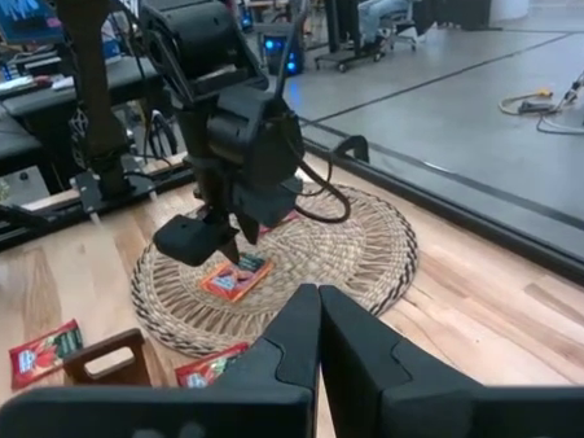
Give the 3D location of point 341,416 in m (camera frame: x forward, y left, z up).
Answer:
(0.082, -0.010, -0.039)

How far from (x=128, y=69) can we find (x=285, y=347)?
3.969 feet

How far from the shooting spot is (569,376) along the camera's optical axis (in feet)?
1.180

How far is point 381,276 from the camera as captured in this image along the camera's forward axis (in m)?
0.489

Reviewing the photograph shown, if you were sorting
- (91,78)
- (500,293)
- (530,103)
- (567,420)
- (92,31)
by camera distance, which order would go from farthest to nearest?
(530,103)
(91,78)
(92,31)
(500,293)
(567,420)

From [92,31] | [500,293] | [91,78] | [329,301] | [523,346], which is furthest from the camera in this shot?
[91,78]

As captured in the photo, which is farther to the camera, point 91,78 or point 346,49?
point 346,49

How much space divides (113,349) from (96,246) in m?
0.302

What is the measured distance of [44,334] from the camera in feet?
1.566

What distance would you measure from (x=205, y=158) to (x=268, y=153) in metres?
0.087

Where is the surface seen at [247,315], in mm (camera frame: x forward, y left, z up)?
(463, 49, -107)

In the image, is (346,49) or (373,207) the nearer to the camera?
(373,207)

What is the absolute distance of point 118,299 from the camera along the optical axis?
0.518 m

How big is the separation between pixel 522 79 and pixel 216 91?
4.145 metres

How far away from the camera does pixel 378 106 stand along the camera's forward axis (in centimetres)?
371.4

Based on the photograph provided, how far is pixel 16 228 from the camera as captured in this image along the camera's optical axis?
0.673 m

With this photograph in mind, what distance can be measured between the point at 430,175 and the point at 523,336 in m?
2.307

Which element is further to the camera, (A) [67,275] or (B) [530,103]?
(B) [530,103]

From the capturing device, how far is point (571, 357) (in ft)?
1.231

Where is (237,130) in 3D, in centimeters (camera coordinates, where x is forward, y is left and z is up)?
(34.2, 4.4, 7.2)

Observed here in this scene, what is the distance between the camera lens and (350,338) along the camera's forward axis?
76mm

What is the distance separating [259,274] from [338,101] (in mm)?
3646

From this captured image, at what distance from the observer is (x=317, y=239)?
570 millimetres
